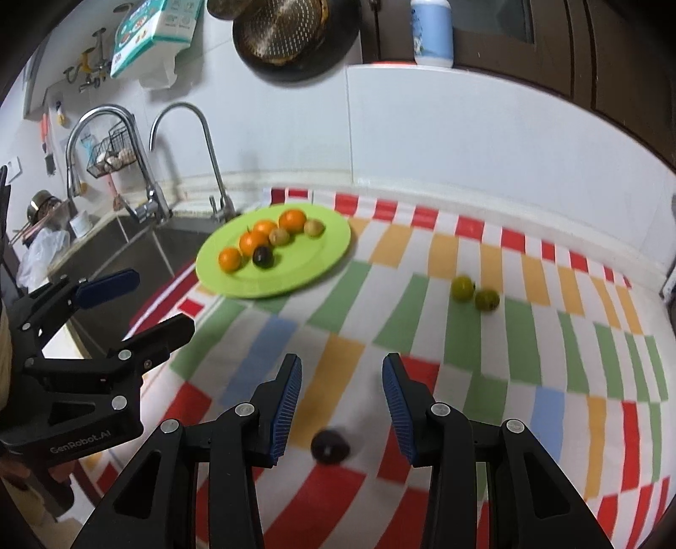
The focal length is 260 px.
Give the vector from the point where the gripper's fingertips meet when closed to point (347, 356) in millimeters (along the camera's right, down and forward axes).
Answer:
(4, 23, 101)

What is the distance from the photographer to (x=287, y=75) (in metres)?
0.30

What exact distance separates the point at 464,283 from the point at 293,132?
0.38 meters

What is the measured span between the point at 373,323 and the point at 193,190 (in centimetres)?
59.0

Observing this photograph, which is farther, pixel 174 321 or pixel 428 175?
pixel 428 175

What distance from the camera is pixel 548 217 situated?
0.31 meters

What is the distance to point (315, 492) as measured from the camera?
144 mm

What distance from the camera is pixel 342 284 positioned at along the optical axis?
30.0cm

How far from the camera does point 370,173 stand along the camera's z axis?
402 millimetres

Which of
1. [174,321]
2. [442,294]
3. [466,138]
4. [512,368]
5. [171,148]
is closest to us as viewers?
[174,321]

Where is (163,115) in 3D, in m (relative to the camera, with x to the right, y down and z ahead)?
(-0.255, -0.251, 0.242)

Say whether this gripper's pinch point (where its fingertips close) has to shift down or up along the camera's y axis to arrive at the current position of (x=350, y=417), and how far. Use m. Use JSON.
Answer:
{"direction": "down", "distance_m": 0.063}

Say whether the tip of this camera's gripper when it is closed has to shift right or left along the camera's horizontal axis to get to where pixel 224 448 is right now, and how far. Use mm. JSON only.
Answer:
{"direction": "left", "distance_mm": 33}

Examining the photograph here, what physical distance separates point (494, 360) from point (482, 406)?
2.02 inches

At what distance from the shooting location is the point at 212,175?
1.723 feet

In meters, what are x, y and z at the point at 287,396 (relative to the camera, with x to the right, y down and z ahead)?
(-0.021, 0.040, 0.091)

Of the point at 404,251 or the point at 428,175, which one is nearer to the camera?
the point at 404,251

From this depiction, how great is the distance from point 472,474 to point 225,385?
0.718 feet

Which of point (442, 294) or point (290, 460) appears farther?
point (442, 294)

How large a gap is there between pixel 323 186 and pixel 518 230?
1.125 ft

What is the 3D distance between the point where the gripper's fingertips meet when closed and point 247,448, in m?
0.07

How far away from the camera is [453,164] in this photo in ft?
1.11

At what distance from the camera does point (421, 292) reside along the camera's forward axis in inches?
11.16

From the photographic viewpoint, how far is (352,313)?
0.877ft

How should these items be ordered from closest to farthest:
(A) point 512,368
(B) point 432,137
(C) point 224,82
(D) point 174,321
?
(D) point 174,321 → (A) point 512,368 → (B) point 432,137 → (C) point 224,82

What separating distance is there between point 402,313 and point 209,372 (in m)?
0.20

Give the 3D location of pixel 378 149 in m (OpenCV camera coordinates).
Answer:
(0.058, -0.224, 0.369)
